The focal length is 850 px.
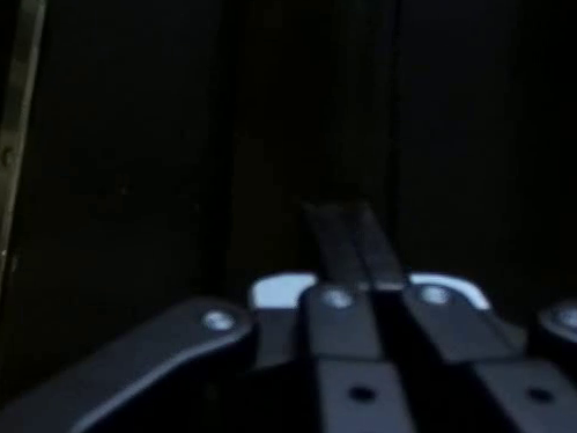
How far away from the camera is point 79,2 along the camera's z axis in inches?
8.94

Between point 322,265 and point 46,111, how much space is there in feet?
0.352

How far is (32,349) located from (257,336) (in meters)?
0.099

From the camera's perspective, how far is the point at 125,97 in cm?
22.2

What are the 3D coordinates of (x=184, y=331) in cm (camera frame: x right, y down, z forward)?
(-1.4, 1.6, 11.7)

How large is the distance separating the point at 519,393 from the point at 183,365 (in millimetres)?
40

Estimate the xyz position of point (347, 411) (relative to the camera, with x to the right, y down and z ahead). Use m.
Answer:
(0.006, 0.021, 0.097)

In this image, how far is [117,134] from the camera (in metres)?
0.219

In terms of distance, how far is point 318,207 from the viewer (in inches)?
6.50

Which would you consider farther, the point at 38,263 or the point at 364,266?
the point at 38,263

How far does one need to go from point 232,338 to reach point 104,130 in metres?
0.117

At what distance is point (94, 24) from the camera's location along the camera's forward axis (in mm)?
226

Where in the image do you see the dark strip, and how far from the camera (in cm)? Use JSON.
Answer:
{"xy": [137, 41], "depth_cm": 22.6}

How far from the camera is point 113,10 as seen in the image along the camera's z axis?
0.747 feet

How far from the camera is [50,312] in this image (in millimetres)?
207

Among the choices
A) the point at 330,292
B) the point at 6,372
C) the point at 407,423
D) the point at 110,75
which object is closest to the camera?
the point at 407,423

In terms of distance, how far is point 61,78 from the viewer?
22.1 cm

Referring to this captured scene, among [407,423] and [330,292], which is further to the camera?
[330,292]
